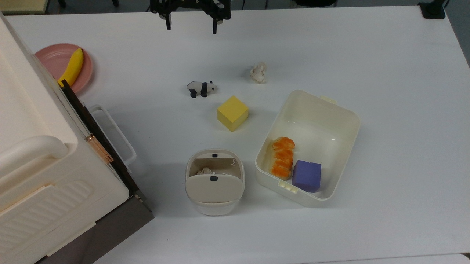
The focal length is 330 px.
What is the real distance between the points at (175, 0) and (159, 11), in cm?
5.2
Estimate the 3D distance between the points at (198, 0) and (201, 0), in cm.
1.0
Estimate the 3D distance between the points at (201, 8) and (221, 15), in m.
0.04
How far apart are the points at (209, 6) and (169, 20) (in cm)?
9.0
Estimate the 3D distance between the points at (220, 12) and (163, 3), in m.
0.11
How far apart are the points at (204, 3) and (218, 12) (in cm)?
4.1
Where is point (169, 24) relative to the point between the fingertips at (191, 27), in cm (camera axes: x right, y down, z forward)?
-4.2, 0.0, -2.0
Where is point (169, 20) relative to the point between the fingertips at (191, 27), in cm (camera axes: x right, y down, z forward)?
-4.1, -0.6, -2.4
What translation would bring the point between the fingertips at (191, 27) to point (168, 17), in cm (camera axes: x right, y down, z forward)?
-4.0, -1.0, -3.4
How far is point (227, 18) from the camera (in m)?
0.63
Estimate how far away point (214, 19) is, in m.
0.63
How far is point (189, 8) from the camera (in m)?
0.61
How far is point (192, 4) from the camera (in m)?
0.60
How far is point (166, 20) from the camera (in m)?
0.64
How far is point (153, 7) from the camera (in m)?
0.61
